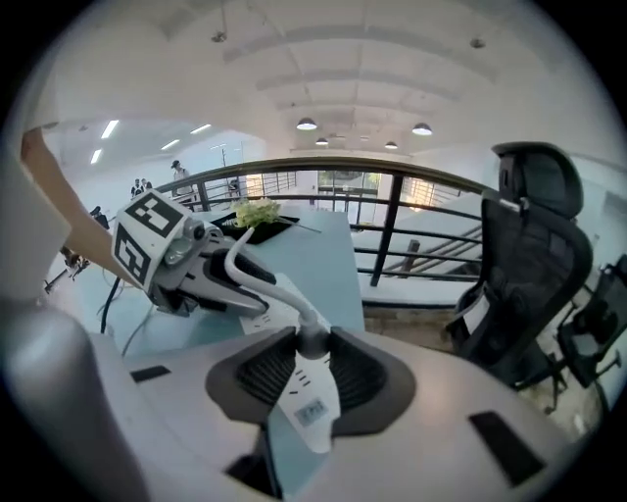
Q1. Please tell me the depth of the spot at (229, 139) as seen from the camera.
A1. 4.19 m.

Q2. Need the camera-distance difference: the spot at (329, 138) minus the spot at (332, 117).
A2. 0.75 m.

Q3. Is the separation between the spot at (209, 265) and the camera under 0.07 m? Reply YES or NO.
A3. NO.

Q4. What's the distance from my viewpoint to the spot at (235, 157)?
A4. 4.62 m.

